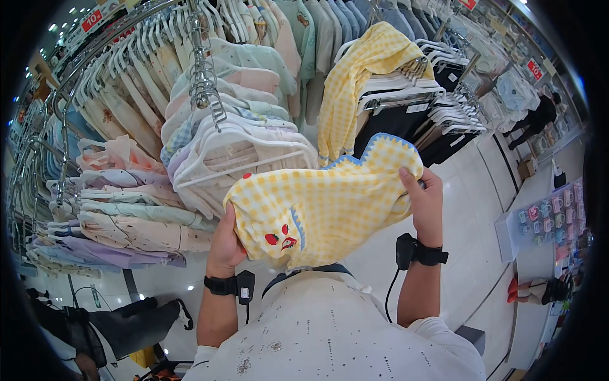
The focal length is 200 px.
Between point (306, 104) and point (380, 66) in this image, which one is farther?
point (306, 104)

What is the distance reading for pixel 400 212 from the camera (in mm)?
319

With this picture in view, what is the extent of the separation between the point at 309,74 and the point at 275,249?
2.290 ft

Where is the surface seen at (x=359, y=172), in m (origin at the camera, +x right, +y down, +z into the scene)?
(0.107, -0.020, 0.348)

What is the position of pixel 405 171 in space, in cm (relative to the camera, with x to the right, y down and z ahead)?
(17.7, -1.9, 29.6)

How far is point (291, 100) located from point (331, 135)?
423 millimetres

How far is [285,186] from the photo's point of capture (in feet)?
1.09

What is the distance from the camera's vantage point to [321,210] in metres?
0.40

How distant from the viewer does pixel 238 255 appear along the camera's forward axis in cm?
34.3

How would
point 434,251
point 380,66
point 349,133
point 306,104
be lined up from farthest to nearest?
point 306,104
point 349,133
point 380,66
point 434,251

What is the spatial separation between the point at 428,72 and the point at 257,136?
0.54 metres

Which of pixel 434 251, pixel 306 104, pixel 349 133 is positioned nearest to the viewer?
pixel 434 251

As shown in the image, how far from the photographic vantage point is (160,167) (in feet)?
1.96

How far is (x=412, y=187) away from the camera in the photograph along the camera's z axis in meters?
0.28

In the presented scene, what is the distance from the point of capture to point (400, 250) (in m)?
0.31

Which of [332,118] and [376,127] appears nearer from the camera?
[332,118]

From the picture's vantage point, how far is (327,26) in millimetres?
513

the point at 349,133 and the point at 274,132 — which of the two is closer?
the point at 274,132

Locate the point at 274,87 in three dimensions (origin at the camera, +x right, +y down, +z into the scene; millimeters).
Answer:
(-84, -298, 557)

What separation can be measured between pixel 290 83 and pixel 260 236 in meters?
0.53

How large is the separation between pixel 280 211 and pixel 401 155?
22.7 centimetres

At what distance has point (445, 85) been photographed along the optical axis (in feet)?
1.92

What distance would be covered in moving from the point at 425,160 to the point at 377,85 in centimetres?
64.9
